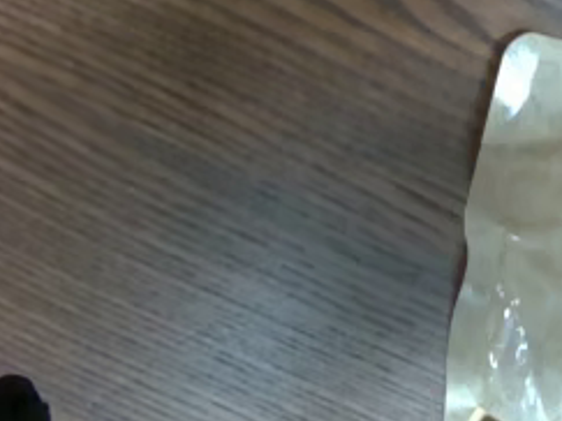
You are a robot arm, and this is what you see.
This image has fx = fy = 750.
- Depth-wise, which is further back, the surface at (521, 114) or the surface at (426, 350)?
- The surface at (426, 350).
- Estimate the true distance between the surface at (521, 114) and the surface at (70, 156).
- About 0.119m.
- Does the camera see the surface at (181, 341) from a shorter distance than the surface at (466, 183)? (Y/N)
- N.
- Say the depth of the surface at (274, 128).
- About 0.196m.
